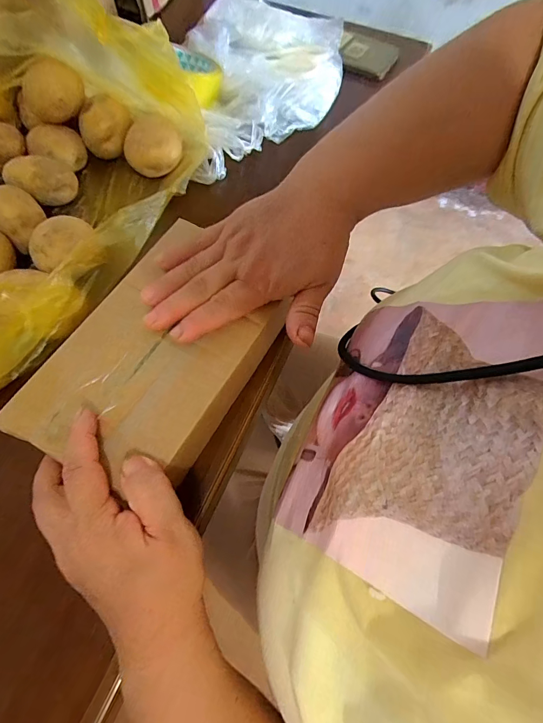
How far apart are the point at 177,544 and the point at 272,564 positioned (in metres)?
0.056

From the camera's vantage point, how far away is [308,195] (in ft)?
0.832

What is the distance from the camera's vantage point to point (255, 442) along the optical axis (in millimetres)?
1027

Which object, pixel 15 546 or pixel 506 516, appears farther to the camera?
pixel 15 546

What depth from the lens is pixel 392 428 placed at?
0.199 m

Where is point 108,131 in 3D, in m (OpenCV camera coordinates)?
(-0.178, -0.251, 0.400)

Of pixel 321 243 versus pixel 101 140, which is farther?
pixel 101 140

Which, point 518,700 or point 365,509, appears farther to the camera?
point 365,509

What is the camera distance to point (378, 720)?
0.138 m

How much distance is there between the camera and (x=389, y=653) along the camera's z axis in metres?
0.141

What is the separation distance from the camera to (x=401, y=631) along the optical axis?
0.470 ft

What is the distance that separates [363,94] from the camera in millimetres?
524

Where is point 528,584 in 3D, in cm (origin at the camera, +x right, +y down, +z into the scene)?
(9.0, 7.8, 12.8)

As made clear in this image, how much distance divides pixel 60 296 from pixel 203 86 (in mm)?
318

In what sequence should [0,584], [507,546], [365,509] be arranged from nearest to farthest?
[507,546], [365,509], [0,584]

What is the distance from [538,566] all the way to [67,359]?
27.7 centimetres

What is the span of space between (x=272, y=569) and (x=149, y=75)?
42.2cm

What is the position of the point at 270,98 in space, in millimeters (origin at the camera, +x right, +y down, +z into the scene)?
(-2, -315, 439)

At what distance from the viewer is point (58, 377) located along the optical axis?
0.250 m

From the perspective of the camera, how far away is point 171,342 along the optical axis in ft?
0.853

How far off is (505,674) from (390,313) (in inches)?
7.60

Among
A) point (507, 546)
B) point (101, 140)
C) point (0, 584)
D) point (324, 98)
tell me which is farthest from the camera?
point (324, 98)

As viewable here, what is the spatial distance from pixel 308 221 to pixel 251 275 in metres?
0.054
